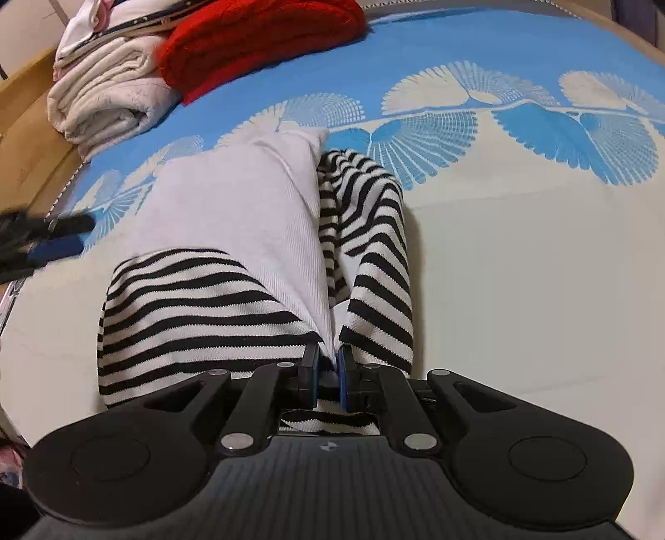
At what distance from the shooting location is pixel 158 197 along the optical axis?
28.7 cm

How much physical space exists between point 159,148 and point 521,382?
0.82m

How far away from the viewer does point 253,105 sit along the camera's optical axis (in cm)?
56.9

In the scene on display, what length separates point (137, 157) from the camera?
0.68 m

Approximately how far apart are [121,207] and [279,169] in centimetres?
50.2

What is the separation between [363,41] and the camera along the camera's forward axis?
24.46 inches

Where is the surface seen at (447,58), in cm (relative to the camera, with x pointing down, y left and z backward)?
(-42.0, -22.5, -45.0)

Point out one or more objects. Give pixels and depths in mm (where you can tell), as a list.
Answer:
- striped garment (195, 307)
- bedspread (519, 270): 216 mm
- plain white panel (245, 216): 228 mm

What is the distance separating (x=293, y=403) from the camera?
92mm

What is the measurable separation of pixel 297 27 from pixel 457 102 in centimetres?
51.8

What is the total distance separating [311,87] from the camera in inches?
20.91

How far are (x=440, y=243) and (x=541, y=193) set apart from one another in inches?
4.93

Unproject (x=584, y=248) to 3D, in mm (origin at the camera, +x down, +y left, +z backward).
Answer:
(-27, -222, -202)

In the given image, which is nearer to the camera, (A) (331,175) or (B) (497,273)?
(B) (497,273)

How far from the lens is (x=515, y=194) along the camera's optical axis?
0.836 feet

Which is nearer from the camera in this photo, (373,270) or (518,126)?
(373,270)

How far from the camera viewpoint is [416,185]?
11.89 inches

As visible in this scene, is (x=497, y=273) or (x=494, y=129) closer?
(x=497, y=273)
